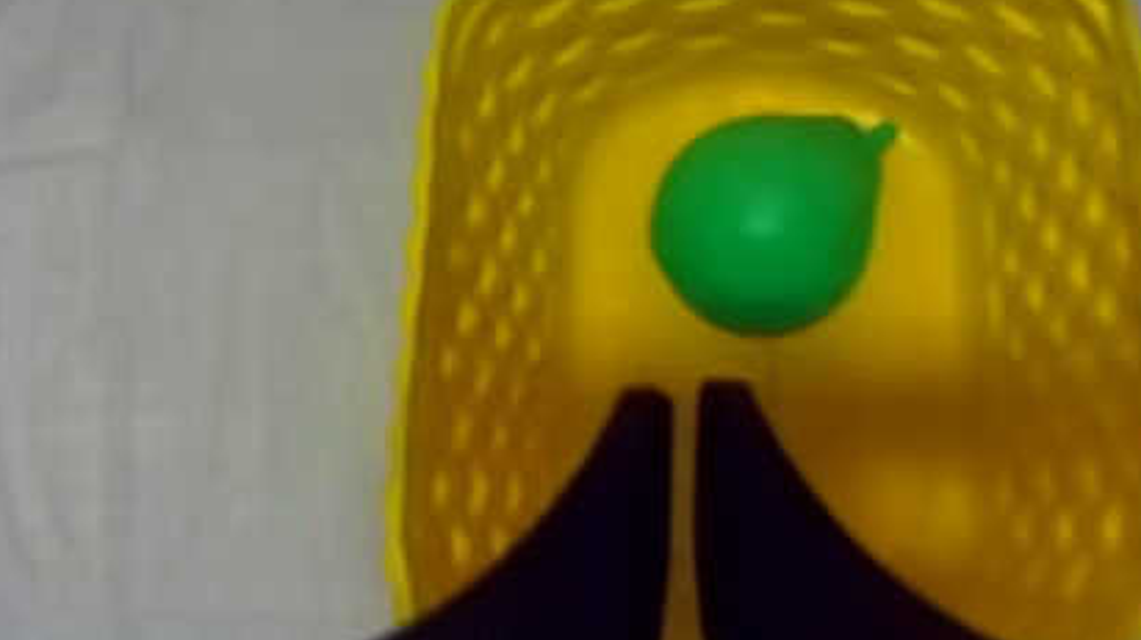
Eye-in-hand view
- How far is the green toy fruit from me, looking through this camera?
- Maybe 11.3 in.
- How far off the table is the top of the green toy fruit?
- Its top is 2.1 in up.
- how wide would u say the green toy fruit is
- Probably around 2.4 in.
